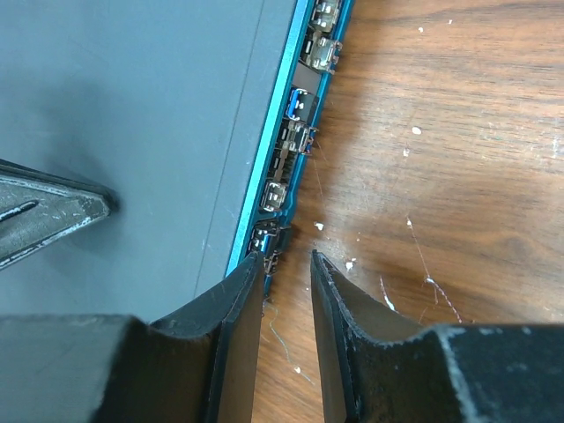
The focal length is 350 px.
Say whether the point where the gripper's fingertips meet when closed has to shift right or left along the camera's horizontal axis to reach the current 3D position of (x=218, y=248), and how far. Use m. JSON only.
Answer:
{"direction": "left", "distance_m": 0.033}

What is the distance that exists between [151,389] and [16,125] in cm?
30.7

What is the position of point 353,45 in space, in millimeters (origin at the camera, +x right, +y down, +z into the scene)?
(32, -84, 168)

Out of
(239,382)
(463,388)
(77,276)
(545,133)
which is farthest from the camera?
(77,276)

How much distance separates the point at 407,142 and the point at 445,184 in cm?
2.6

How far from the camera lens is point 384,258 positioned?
169 mm

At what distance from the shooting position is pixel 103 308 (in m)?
0.226

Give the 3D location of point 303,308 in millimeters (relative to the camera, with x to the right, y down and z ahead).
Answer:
(8, 52, 196)

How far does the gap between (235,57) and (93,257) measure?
16.0 cm

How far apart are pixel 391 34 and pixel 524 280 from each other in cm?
12.2

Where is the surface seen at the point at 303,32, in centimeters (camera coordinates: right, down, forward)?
(0.6, -7.4, 13.8)

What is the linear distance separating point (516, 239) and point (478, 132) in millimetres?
47

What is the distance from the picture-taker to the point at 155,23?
0.177 meters

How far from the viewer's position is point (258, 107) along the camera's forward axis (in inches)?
5.85

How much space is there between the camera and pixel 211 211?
0.168 m

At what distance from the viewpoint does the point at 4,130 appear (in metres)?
0.272

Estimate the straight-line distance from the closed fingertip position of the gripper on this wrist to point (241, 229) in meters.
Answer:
0.026

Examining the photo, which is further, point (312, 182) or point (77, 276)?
point (77, 276)

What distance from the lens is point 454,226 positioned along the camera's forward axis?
0.152 m

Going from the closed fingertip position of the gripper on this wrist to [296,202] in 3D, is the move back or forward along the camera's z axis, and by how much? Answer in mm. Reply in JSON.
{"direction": "forward", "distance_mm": 43}

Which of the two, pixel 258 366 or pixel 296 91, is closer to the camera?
pixel 296 91

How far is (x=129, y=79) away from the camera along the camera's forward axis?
7.52 inches

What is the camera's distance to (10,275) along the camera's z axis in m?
0.294

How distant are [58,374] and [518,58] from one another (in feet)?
0.558

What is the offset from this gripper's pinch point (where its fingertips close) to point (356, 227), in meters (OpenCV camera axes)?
(0.035, -0.012, 0.026)

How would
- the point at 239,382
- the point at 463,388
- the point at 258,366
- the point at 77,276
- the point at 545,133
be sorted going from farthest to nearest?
the point at 77,276, the point at 258,366, the point at 545,133, the point at 239,382, the point at 463,388

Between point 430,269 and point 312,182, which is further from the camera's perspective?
point 312,182
